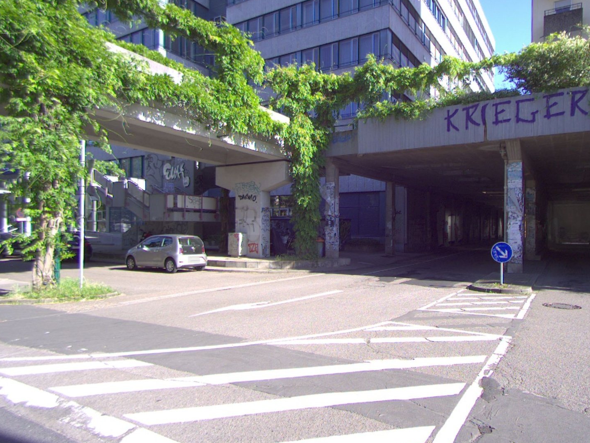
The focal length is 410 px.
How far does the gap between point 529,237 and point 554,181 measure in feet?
37.7

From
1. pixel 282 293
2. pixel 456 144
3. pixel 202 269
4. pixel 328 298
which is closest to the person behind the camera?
pixel 328 298

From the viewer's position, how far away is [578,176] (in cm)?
2616

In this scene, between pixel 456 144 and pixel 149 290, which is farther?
pixel 456 144

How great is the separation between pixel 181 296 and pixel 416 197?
78.7ft

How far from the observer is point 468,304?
8.88 meters

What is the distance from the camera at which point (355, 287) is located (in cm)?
1194

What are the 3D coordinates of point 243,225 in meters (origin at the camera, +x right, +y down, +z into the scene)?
(-2.40, 0.20, 19.86)

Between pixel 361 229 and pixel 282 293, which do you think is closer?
pixel 282 293

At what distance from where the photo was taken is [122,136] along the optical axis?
16.3 metres

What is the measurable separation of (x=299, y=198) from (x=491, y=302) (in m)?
10.5

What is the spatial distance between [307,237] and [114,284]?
820 centimetres

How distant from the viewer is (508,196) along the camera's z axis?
14947 mm

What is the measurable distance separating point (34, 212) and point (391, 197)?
65.7ft

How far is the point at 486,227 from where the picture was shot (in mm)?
56022

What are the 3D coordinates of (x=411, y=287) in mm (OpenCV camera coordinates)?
(3496, 1912, 11881)

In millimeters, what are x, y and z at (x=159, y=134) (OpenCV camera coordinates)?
(-5349, -3340, 16996)

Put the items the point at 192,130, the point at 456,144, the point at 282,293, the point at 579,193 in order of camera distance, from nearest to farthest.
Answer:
the point at 282,293 < the point at 192,130 < the point at 456,144 < the point at 579,193

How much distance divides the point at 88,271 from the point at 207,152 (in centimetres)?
705

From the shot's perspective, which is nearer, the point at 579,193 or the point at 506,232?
the point at 506,232

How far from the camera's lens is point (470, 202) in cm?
4742

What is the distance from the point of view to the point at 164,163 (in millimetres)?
25167

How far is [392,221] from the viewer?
29.1m
